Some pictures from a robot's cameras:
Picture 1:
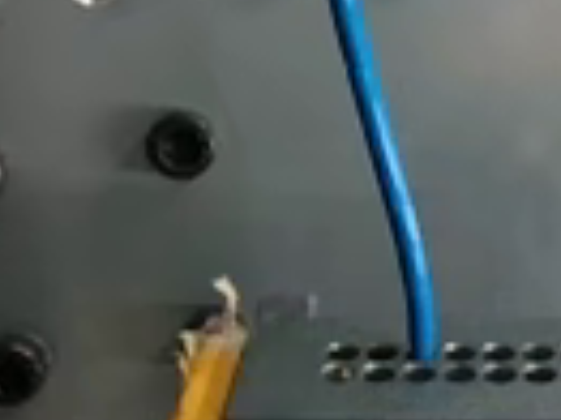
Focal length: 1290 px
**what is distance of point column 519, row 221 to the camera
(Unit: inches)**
approximately 7.6 inches

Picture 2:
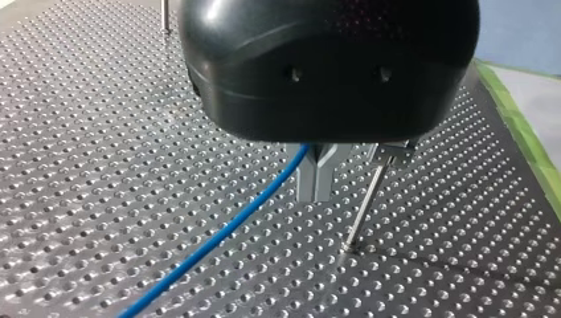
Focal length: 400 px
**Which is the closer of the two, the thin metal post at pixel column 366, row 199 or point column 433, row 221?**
the thin metal post at pixel column 366, row 199

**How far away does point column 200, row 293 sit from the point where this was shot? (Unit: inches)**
approximately 12.3 inches

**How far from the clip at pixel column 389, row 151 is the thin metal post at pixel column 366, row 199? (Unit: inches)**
approximately 2.2 inches

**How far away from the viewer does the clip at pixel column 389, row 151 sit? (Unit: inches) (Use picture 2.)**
approximately 11.6 inches

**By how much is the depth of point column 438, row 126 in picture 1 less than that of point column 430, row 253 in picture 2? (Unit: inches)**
7.7 inches

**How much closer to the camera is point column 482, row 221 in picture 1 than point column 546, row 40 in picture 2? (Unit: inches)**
27.4 inches

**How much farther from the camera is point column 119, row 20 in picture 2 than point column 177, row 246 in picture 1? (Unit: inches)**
18.6 inches

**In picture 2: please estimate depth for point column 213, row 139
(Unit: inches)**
approximately 18.4 inches

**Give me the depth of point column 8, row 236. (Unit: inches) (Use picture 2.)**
approximately 12.7 inches

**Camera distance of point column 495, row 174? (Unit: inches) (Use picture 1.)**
approximately 7.5 inches

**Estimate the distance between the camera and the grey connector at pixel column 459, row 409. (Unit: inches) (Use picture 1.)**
approximately 4.4 inches

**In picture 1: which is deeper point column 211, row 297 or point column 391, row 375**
point column 211, row 297

